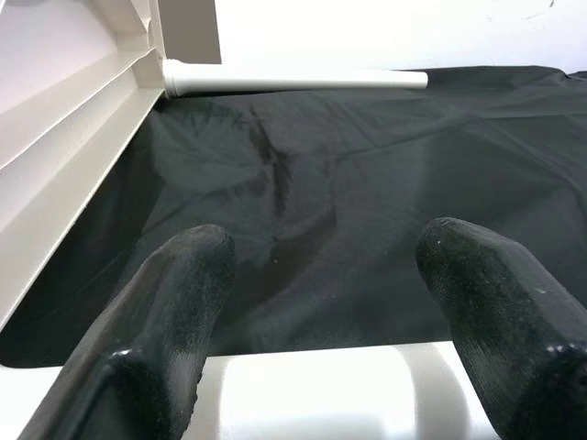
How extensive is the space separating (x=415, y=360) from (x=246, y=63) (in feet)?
1.808

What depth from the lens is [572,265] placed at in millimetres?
202

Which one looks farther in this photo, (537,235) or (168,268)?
(537,235)

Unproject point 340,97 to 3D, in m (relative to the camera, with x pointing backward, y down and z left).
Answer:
(-0.479, -0.157, -0.059)

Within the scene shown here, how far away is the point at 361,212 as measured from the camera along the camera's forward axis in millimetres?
254

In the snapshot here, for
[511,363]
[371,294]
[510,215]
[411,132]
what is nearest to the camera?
[511,363]

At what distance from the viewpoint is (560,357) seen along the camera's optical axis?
5.5cm

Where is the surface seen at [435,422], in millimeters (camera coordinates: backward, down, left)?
(-97, 53, -37)

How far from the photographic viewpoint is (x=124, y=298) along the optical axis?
0.215 feet

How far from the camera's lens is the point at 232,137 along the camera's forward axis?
379mm

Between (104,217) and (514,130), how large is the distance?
396 millimetres

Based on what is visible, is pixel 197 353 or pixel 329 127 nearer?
pixel 197 353

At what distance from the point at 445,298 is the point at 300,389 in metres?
0.049

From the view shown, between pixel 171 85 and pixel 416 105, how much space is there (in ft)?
1.004

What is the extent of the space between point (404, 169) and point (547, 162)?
12.7cm

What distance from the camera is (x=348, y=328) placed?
0.166 m

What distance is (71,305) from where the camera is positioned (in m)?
0.177

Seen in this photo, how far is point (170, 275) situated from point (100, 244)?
0.173 meters

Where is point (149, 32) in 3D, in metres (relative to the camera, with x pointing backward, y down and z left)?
(-0.375, -0.189, 0.147)

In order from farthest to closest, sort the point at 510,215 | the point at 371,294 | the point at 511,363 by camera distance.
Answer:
the point at 510,215, the point at 371,294, the point at 511,363

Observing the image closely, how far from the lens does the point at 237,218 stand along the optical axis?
0.249 metres

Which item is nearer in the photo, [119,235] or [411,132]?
[119,235]

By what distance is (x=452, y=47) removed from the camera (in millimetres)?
599
